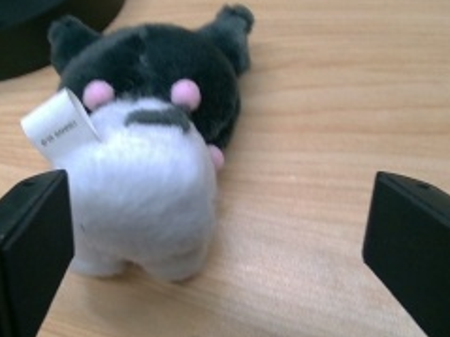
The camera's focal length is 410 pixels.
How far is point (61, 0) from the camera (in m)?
0.212
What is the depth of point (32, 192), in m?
0.082
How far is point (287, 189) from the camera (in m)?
0.158
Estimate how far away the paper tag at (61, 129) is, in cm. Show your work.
True span ≈ 1.5 cm
Edge pixels: (42, 105), (77, 149)
Span in the image = √((77 - 42)² + (149 - 105)²) = 56 px
Distance from the camera = focal length · true span / span in the image = 410 · 1.5 / 56 = 11.0 cm
